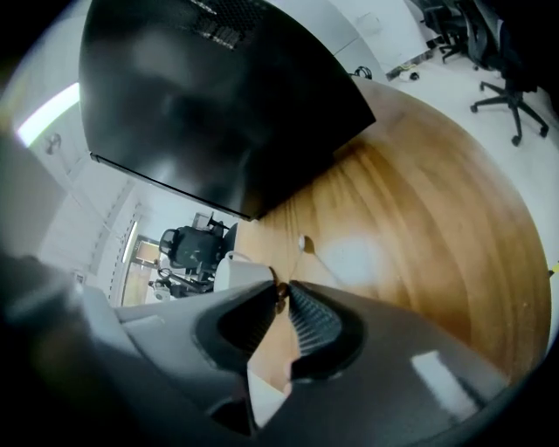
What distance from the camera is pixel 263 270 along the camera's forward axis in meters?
0.234

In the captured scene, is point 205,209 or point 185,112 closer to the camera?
point 185,112

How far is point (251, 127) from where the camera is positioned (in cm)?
16.0

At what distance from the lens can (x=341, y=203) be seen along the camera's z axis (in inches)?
7.29

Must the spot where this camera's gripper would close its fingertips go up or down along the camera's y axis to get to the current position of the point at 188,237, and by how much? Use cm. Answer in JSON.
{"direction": "down", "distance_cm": 16.8}

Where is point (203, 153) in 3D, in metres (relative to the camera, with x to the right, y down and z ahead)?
(-0.128, -0.109, 0.185)

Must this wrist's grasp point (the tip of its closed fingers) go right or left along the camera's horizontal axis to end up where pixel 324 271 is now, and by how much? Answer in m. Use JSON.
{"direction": "right", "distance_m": 0.066}

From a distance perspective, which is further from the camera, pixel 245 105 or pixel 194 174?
pixel 194 174

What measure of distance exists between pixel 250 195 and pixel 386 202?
0.248 metres

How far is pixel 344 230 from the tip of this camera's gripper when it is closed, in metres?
0.117

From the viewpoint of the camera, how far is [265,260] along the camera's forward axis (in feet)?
0.921

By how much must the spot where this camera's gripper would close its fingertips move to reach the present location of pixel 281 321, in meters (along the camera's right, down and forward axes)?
(0.007, 0.118, 0.082)

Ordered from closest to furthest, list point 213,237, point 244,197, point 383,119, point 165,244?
point 383,119
point 244,197
point 165,244
point 213,237

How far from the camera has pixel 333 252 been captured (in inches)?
6.66

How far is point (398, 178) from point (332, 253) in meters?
0.130

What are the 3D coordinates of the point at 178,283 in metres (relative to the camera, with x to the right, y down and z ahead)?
(-1.311, 0.812, 1.333)

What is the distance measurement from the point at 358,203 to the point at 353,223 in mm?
28

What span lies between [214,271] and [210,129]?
134.0 cm

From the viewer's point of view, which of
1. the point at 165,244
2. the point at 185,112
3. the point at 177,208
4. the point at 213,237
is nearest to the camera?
the point at 185,112

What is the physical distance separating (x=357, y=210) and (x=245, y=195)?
221 mm

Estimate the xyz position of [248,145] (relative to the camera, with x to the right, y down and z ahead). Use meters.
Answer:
(-0.051, -0.114, 0.184)

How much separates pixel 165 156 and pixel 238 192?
0.516 feet

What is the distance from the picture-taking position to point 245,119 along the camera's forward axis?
14.9 centimetres

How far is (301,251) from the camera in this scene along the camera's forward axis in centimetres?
21.4

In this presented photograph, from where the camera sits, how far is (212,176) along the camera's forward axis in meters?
0.229

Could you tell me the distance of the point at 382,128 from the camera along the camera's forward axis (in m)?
0.157

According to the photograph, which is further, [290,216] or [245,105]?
[290,216]
